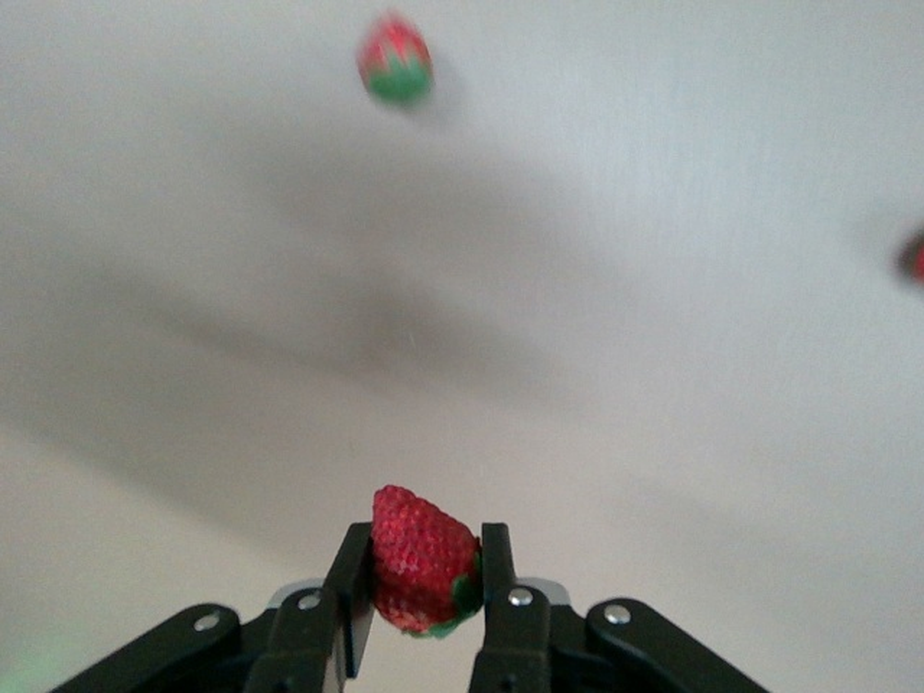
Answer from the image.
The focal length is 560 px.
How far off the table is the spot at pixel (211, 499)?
0.0 centimeters
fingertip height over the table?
13.1 centimeters
